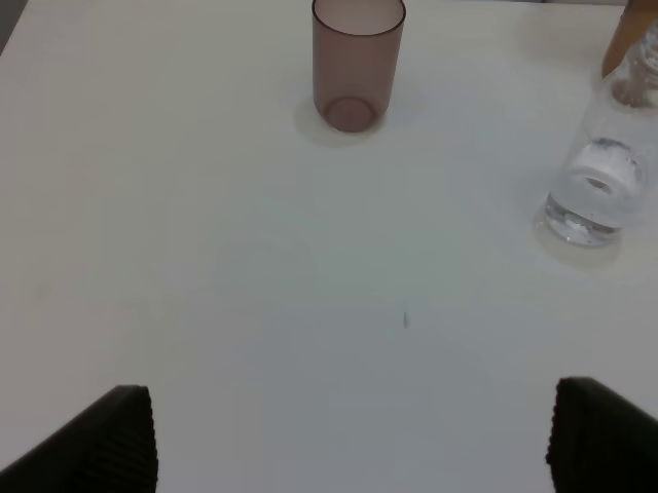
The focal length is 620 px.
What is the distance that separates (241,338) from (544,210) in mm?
233

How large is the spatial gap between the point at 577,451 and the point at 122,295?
1.100 feet

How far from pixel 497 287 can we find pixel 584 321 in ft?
0.18

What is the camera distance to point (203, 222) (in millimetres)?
435

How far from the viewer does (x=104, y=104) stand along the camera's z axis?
1.667 feet

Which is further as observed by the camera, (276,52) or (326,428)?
(276,52)

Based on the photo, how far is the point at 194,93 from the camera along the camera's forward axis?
521 millimetres

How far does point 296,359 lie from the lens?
370mm

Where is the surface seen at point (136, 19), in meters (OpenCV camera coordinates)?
(-0.178, -0.208, 0.587)

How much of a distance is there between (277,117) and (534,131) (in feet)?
0.68

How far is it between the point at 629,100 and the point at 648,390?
6.60 inches

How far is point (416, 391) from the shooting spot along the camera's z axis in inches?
14.21

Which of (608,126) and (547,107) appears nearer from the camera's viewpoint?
(608,126)

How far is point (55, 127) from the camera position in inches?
19.23

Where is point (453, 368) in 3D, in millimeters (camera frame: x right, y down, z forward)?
(75, 75, 372)

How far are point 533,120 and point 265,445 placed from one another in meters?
0.34

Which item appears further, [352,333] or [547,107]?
[547,107]

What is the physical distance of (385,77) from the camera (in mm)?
463

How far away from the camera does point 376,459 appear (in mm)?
336

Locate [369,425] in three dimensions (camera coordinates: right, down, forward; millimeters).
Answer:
(23, 102, 347)

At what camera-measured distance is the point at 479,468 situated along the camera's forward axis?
335 millimetres
